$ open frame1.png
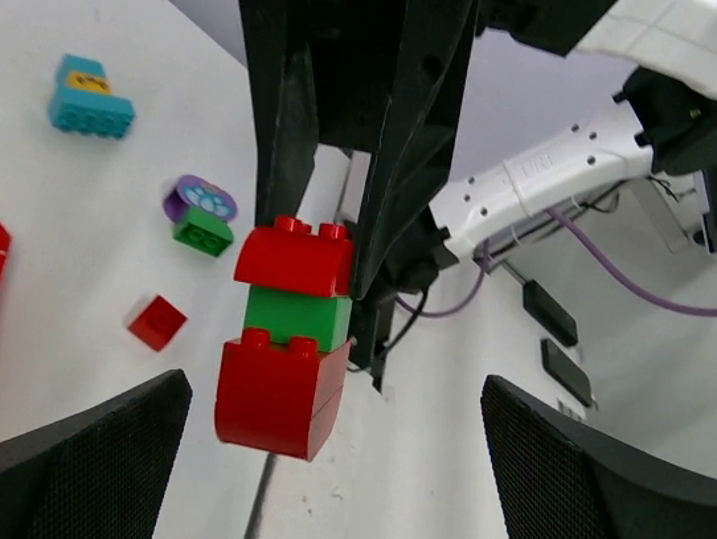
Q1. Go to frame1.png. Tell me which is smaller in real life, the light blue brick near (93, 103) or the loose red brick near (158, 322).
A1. the loose red brick

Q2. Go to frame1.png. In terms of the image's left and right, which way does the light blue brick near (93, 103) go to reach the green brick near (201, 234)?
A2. right

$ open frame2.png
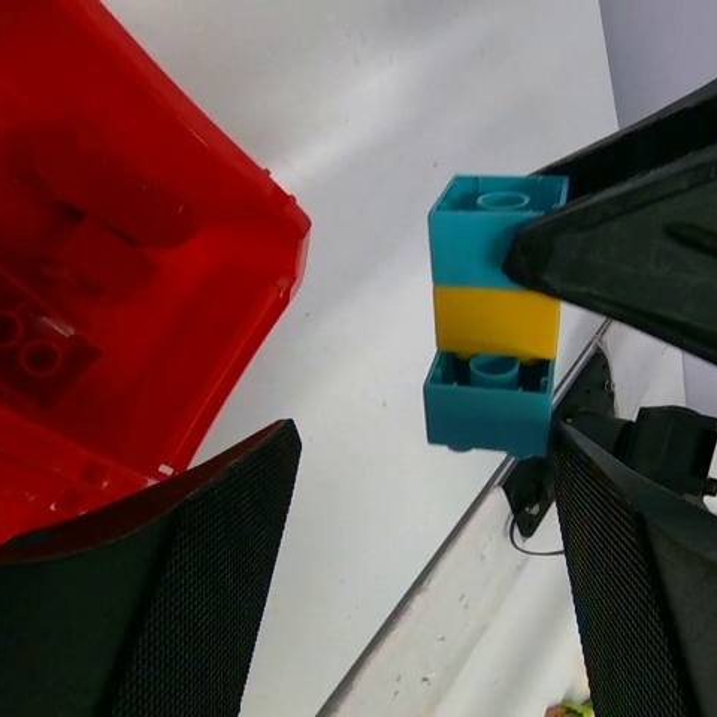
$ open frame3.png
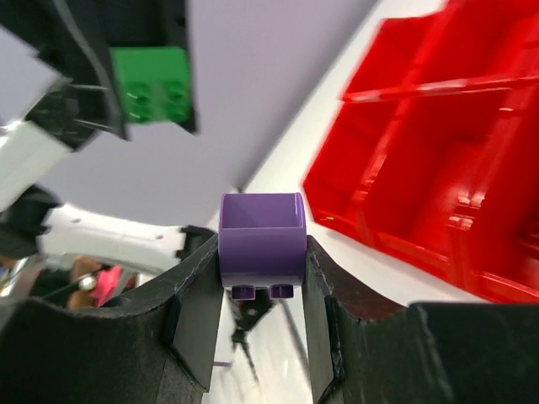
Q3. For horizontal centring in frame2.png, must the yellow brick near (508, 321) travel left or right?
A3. left

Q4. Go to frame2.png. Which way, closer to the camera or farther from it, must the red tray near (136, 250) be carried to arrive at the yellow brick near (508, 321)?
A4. closer

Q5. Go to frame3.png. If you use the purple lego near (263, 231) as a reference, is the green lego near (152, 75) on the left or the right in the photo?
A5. left

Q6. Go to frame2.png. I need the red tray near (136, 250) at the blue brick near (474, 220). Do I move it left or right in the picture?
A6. right

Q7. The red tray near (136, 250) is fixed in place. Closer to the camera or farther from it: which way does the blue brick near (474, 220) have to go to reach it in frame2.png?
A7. farther

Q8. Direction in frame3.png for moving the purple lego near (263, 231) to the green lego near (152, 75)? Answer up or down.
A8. up

